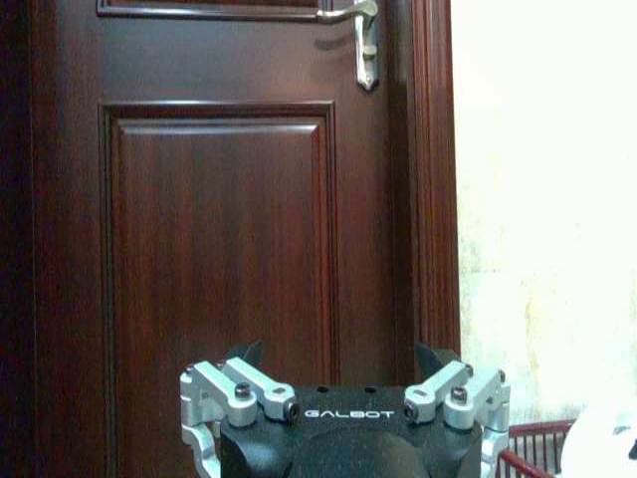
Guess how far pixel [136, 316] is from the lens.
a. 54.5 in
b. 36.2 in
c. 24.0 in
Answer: c. 24.0 in
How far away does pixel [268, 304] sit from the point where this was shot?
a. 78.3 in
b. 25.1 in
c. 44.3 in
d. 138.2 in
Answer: b. 25.1 in
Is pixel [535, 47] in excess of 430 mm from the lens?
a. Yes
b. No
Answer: a. Yes
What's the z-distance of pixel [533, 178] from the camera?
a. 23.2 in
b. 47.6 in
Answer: a. 23.2 in
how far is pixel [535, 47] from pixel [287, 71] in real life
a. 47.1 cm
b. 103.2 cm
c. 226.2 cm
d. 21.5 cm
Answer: a. 47.1 cm
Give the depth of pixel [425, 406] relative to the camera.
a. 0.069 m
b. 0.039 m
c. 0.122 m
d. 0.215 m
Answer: c. 0.122 m
